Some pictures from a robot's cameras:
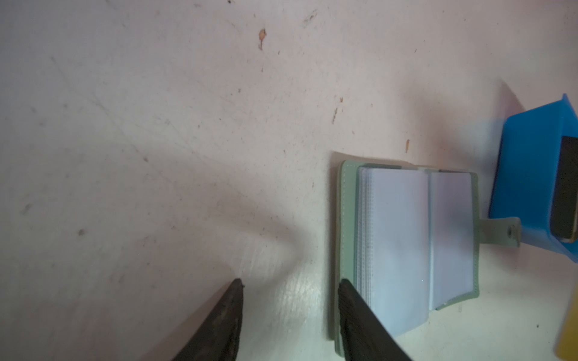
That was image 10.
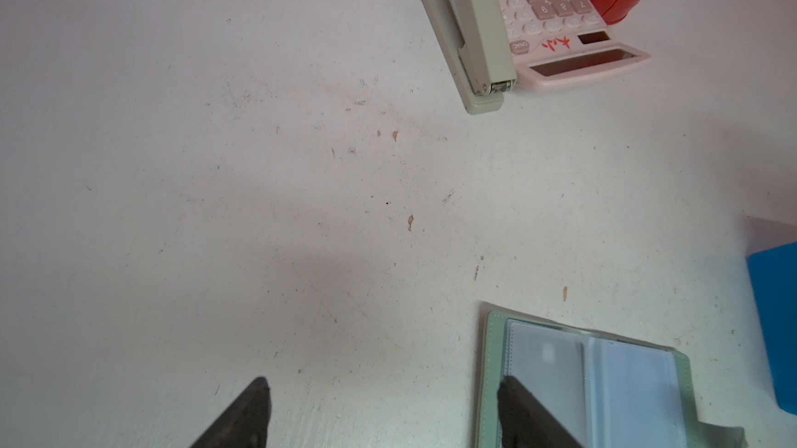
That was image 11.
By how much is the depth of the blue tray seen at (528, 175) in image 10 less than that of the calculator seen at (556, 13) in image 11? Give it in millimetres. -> 74
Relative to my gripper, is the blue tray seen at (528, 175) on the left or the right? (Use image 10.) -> right
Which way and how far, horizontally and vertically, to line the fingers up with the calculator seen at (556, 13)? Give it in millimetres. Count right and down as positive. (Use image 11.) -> (151, -119)
